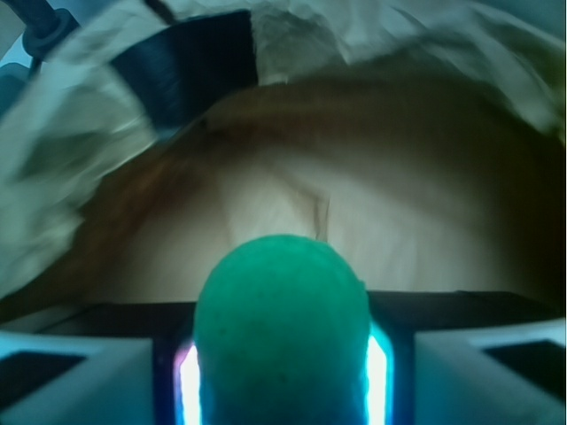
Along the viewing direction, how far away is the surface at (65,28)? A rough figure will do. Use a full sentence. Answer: The surface at (65,28) lies at roughly 8 in from the camera.
